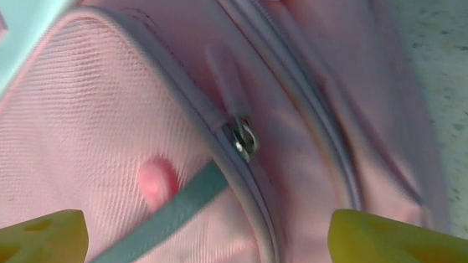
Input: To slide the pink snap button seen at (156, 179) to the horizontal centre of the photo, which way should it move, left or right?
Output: Right
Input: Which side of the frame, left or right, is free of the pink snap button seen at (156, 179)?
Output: Right
